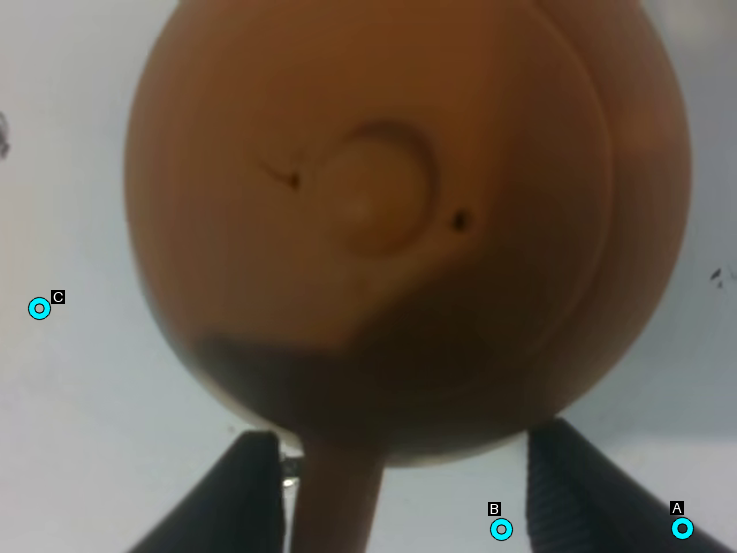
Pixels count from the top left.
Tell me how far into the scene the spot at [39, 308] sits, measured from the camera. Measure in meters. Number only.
0.164
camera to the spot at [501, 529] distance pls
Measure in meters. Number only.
0.160
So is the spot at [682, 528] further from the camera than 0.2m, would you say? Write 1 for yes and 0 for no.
0
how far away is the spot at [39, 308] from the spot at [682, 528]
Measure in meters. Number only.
0.142
